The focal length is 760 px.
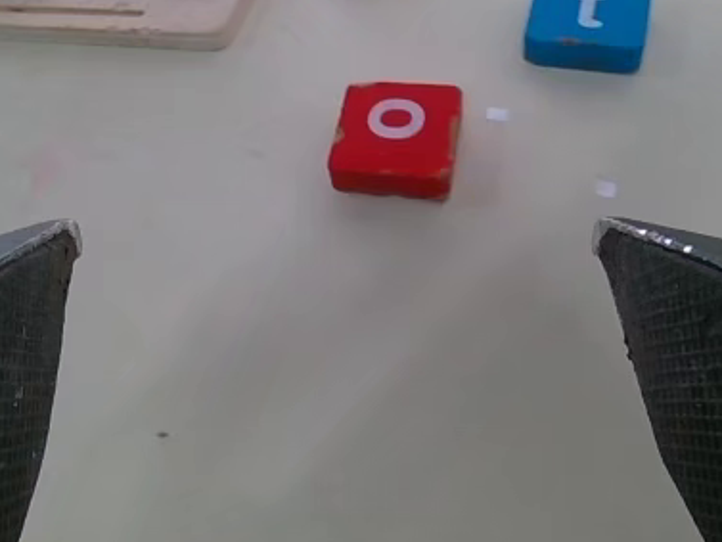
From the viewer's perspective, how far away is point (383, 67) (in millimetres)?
206

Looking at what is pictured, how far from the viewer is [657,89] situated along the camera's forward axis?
0.609 feet

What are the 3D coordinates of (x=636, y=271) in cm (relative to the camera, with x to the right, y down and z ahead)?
(3.4, 0.0, 9.9)

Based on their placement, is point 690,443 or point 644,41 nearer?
point 690,443

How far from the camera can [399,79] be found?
20.3 cm

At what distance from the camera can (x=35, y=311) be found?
0.083 meters

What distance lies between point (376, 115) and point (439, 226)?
33 mm

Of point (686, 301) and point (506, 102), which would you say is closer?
point (686, 301)

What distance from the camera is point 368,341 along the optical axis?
16.3 centimetres

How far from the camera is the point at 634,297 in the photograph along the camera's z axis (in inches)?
3.93

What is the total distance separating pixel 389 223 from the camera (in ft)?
0.584

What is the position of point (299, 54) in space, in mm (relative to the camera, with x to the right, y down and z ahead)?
(-18, -63, 214)

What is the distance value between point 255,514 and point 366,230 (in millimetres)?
68

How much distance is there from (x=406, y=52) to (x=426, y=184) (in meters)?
0.052

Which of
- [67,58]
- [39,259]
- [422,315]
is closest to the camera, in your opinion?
[39,259]

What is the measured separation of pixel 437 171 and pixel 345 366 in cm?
4.9

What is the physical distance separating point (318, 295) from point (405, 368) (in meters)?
0.027

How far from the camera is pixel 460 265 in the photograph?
6.64 inches

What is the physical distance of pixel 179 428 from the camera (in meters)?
0.157

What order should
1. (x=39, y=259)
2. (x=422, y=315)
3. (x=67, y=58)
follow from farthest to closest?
1. (x=67, y=58)
2. (x=422, y=315)
3. (x=39, y=259)

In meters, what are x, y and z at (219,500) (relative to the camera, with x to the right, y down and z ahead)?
(-0.028, 0.044, 0.147)

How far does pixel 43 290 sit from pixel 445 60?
0.477 feet

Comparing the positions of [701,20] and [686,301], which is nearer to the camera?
[686,301]
